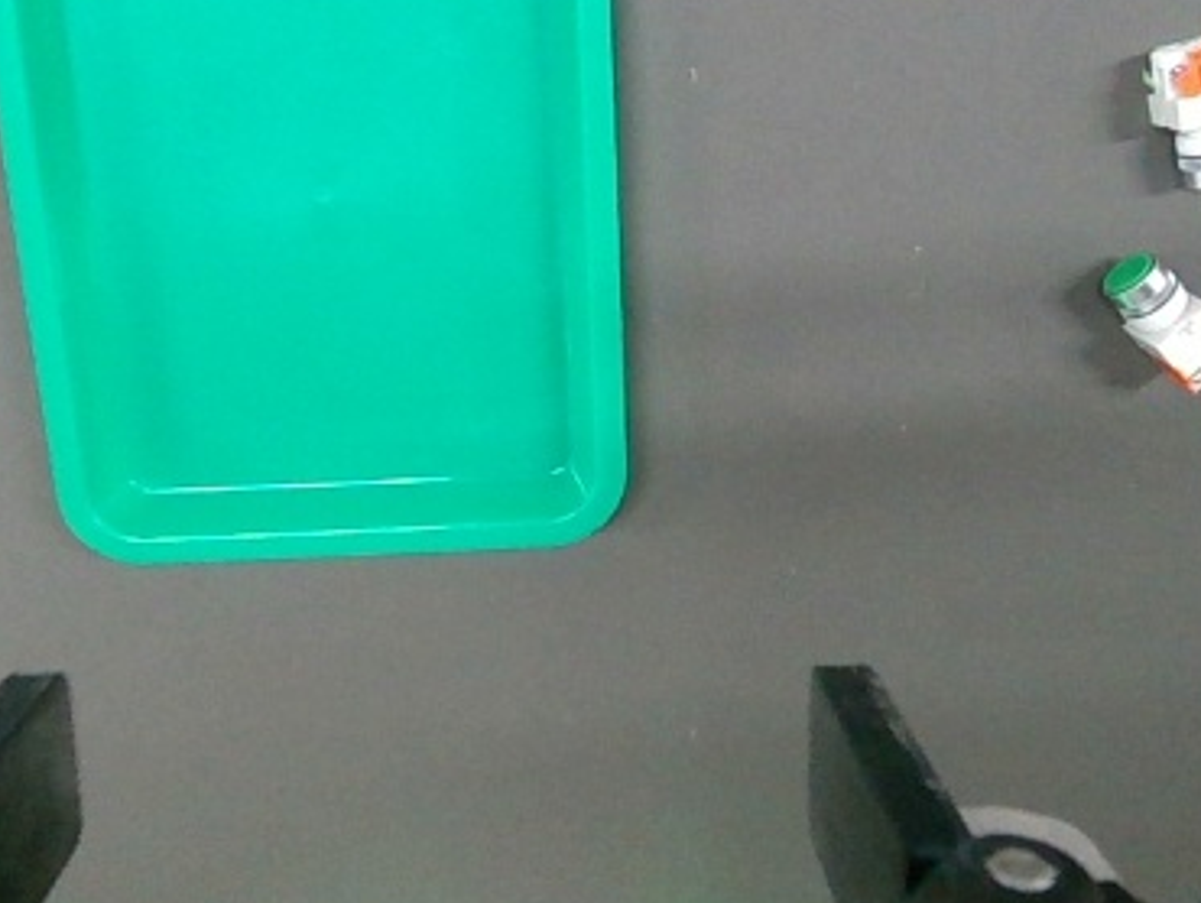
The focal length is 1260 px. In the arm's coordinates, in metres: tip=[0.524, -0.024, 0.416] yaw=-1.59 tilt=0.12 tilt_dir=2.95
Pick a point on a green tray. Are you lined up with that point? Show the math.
Green tray: at (303, 34)
Going straight down, the gripper lands at: (522, 223)
Error right in the image ≈ -0.095 m
Error up in the image ≈ 0.086 m
Image right, in the arm's axes = (cos(yaw), sin(yaw)) = (cos(-1.59), sin(-1.59)) = (-0.019, -1.000)
Image up, in the arm's axes = (-sin(yaw), cos(yaw)) = (1.000, -0.019)
Move = error right · image right + error up · image up = -0.095 · (-0.019, -1.000) + 0.086 · (1.000, -0.019) = (0.088, 0.093) m
New position = tip + move = (0.524, -0.024) + (0.088, 0.093) = (0.612, 0.069) m
Length of the move = √(0.088² + 0.093²) = 0.128 m
Lined up (within 0.02 m)? 0.128 ≥ 0.02, so no
